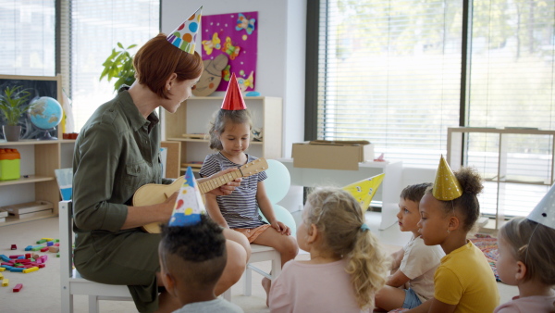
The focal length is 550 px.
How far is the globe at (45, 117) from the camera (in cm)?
441.4
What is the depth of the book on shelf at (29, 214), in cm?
449.0
